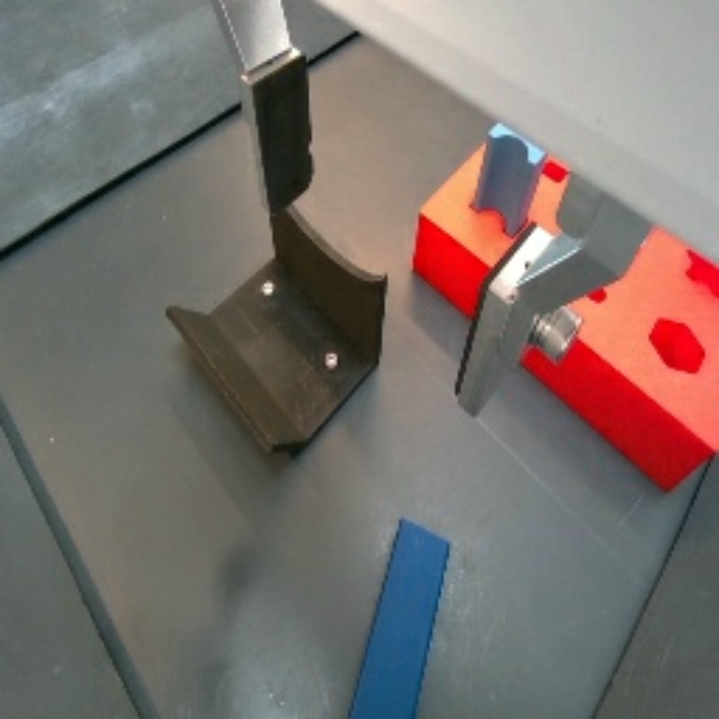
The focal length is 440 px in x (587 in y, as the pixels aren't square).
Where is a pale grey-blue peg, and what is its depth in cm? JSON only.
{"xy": [509, 175], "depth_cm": 32.6}
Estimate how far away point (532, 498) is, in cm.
29.8
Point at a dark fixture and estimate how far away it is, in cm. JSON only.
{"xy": [282, 352], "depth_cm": 33.9}
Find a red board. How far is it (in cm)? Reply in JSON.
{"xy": [605, 352], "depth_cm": 29.0}
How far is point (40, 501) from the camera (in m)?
0.292
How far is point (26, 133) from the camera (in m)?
0.390
